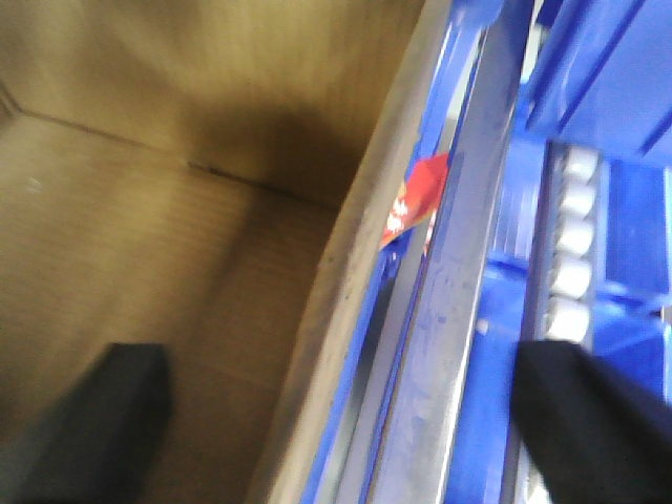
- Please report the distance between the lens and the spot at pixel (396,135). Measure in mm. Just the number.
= 123
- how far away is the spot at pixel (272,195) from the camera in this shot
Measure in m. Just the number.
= 0.361
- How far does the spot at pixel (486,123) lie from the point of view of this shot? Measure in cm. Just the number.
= 40.2
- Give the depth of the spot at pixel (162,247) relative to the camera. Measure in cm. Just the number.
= 33.0
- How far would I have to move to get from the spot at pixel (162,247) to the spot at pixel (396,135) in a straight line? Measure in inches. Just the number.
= 9.6
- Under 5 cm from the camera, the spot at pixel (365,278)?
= no
